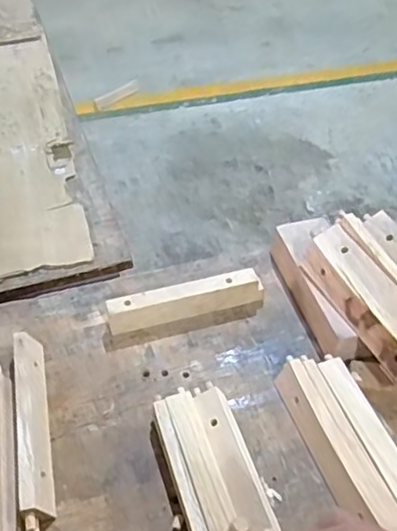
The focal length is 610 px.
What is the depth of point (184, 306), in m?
0.875
